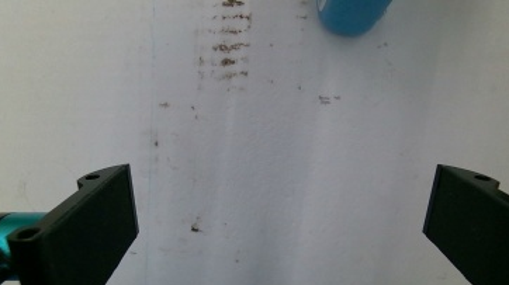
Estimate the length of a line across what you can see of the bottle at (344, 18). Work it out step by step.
Real size ≈ 4.2 cm
Endpoints: (319, 18), (380, 18)
Size in pixels = 380 - 319 = 61 px
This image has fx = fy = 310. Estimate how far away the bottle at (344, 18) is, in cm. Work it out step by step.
Distance from the camera = focal length × real size / size in pixels = 310 × 4.2 / 61 = 21.3 cm
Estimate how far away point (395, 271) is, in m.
0.237
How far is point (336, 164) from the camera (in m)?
0.236
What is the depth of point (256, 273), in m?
0.247
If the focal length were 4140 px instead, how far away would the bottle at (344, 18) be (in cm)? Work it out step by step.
Distance from the camera = focal length × real size / size in pixels = 4140 × 4.2 / 61 = 285.0 cm
